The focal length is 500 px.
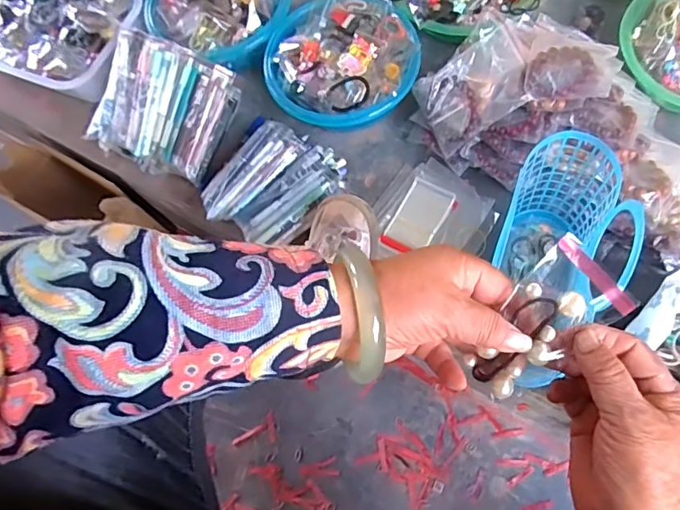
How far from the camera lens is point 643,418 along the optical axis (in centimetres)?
23.8

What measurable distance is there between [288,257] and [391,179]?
1.676 feet

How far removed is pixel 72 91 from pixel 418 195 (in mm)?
561

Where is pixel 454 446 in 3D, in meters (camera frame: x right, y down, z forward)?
(0.185, 0.306, 0.770)

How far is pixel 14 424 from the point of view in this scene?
9.33 inches

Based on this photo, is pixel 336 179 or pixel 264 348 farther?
pixel 336 179

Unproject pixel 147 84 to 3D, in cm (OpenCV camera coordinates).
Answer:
(-25.0, -22.6, 74.3)

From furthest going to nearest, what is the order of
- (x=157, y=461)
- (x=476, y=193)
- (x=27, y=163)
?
(x=27, y=163)
(x=476, y=193)
(x=157, y=461)

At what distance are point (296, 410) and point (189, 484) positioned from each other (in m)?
0.47

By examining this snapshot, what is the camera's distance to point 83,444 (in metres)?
0.33

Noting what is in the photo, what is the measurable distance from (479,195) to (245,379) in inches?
20.94

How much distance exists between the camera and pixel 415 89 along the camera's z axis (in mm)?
732

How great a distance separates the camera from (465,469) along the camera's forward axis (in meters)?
0.75

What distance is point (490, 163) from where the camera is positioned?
693mm

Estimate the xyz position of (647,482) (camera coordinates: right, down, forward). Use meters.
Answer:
(0.155, 0.115, 0.228)

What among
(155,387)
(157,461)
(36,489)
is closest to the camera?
(155,387)

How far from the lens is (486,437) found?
0.76 metres

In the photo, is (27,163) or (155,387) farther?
(27,163)

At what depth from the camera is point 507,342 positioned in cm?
27.9

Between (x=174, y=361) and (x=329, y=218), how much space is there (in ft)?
1.36

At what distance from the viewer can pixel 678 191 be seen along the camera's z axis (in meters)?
0.60

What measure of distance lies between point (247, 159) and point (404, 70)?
0.839ft

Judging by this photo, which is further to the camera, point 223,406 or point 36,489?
point 223,406
